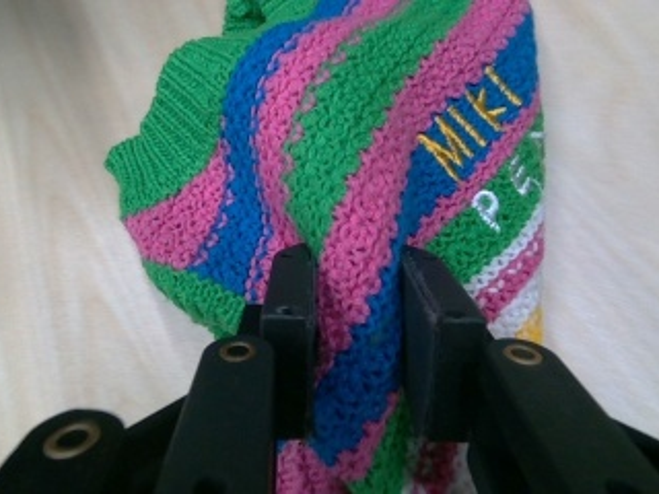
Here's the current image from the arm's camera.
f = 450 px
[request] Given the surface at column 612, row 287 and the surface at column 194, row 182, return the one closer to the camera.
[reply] The surface at column 194, row 182, I think.
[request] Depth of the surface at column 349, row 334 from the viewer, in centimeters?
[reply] The camera is 8.3 cm from the surface at column 349, row 334.
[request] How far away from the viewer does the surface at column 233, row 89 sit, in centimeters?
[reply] It's about 9.2 cm away.
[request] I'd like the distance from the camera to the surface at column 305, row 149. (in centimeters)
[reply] Its depth is about 8.4 cm.
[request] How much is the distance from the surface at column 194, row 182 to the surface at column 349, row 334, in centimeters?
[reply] Straight line: 5.4 cm.
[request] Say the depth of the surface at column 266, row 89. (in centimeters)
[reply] The camera is 8.7 cm from the surface at column 266, row 89.
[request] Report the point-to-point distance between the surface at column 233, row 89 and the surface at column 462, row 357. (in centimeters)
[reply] Somewhere around 6.7 cm.
